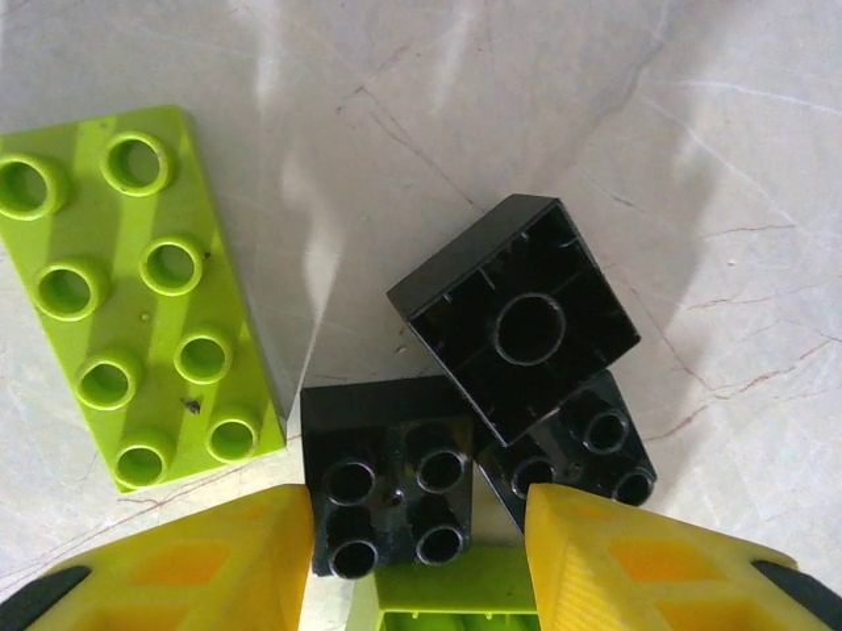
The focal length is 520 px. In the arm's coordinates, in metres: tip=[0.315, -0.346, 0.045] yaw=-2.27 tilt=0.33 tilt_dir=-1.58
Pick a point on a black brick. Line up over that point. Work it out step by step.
Black brick: at (394, 479)
Where the gripper would land: (411, 498)
Gap right in the image ~ -0.004 m
Gap up in the image ~ 0.005 m
Image right, in the arm's axes = (cos(yaw), sin(yaw)) = (cos(-2.27), sin(-2.27)) = (-0.644, -0.765)
Image up, in the arm's axes = (-sin(yaw), cos(yaw)) = (0.765, -0.644)
Move = gap right * image right + gap up * image up = -0.004 * (-0.644, -0.765) + 0.005 * (0.765, -0.644) = (0.006, 0.000) m
New position = tip + move = (0.315, -0.346) + (0.006, 0.000) = (0.321, -0.346) m
Distance to move = sqrt(0.006**2 + 0.000**2) = 0.006 m
Already lined up (within 0.02 m)? 0.006 < 0.02, so yes
